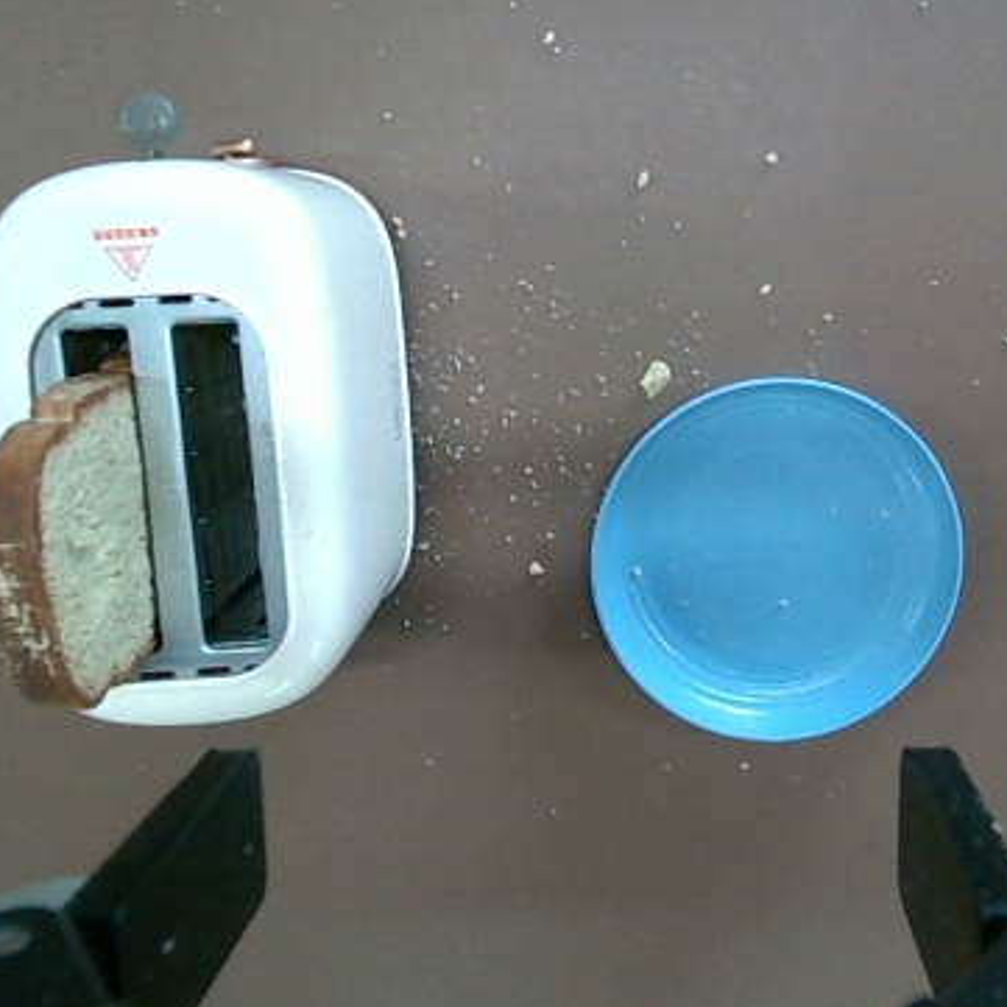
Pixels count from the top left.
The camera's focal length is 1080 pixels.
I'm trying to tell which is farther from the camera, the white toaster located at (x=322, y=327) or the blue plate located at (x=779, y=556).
the blue plate
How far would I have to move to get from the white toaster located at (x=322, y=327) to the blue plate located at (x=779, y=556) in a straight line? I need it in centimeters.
about 28.6 centimeters
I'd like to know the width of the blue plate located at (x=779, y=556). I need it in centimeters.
about 20.0 centimeters
